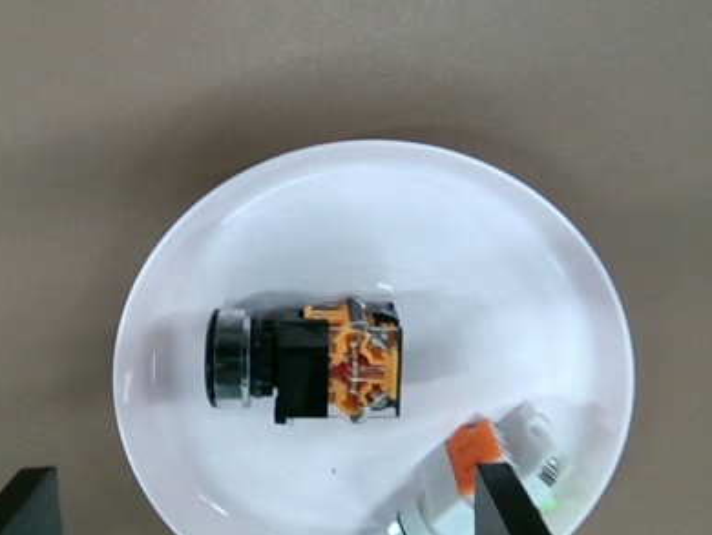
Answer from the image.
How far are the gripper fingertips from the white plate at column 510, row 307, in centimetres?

12.8 cm.

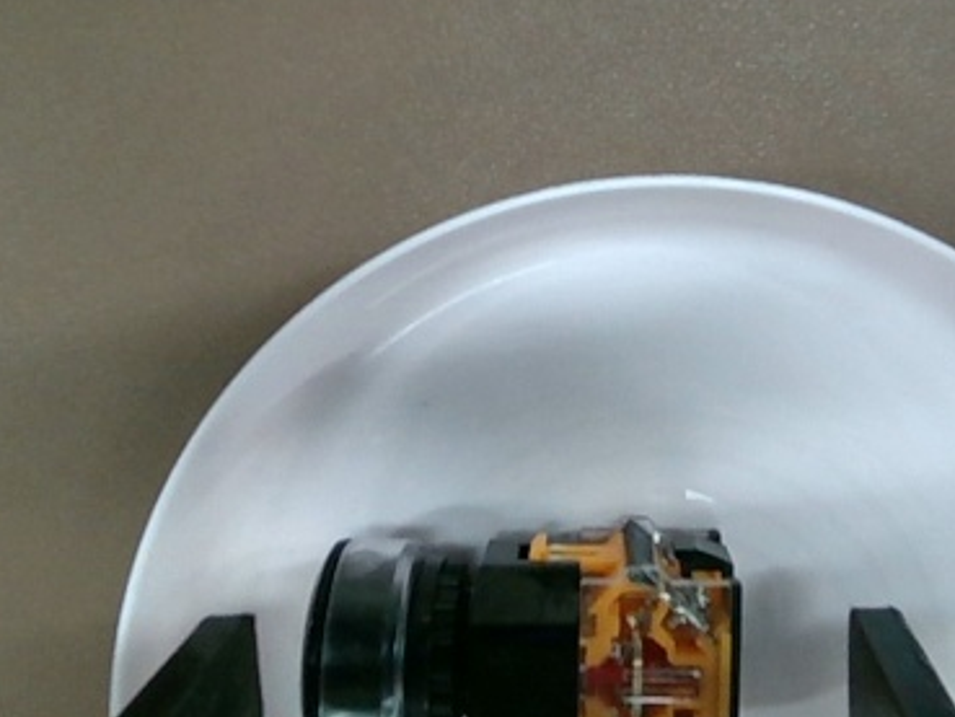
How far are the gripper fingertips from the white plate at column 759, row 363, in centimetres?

5.6 cm.

